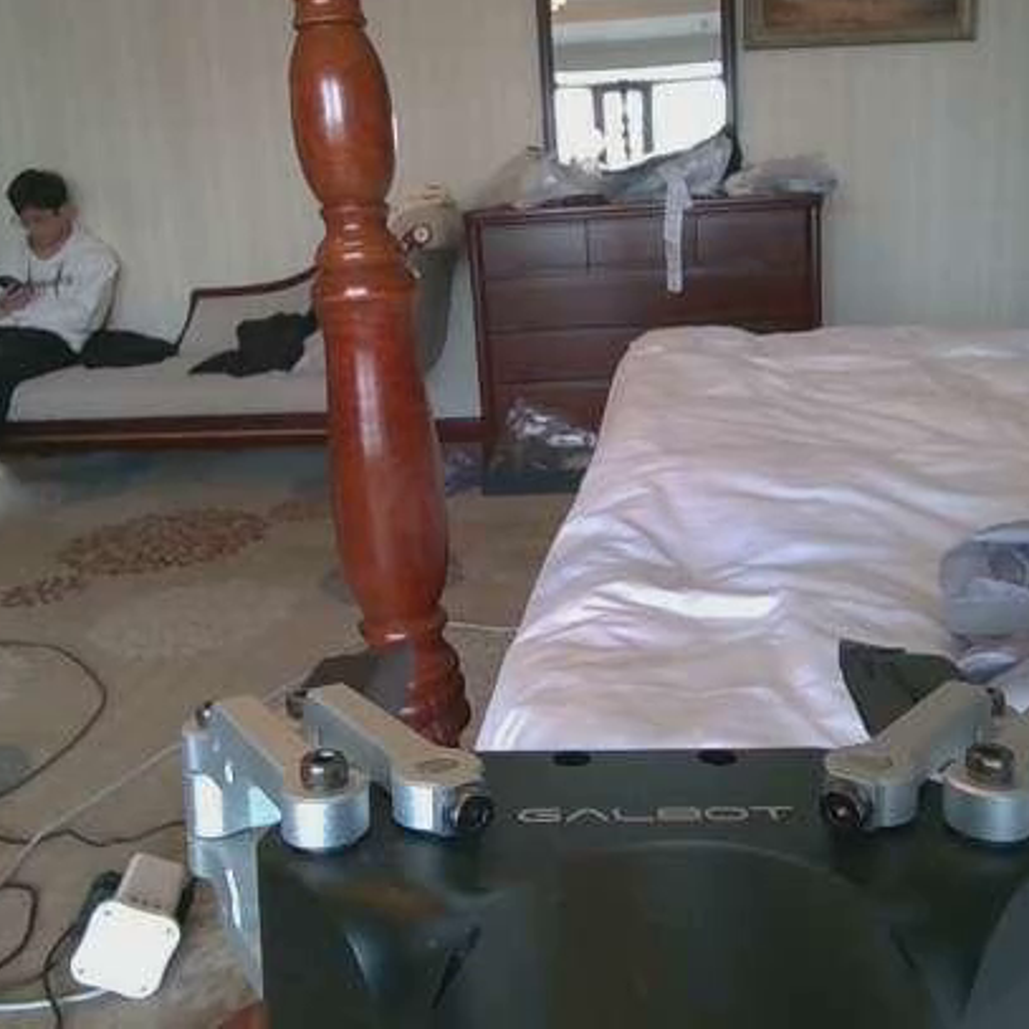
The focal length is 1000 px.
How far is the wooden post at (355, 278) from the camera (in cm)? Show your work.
Physical span ≈ 7.4 cm
Edges: (316, 283), (409, 272)
Span in pixels = √((409 - 316)² + (283 - 272)²) = 94 px
Distance = focal length · physical span / span in pixels = 1000 · 7.4 / 94 = 78.7 cm
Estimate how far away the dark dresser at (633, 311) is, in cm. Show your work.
Physical span ≈ 115.3 cm
Edges: (477, 326), (820, 295)
Span in pixels = √((820 - 477)² + (326 - 295)²) = 344 px
Distance = focal length · physical span / span in pixels = 1000 · 115.3 / 344 = 335.2 cm
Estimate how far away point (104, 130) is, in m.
3.90
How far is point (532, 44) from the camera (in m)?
3.66
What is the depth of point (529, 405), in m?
3.46
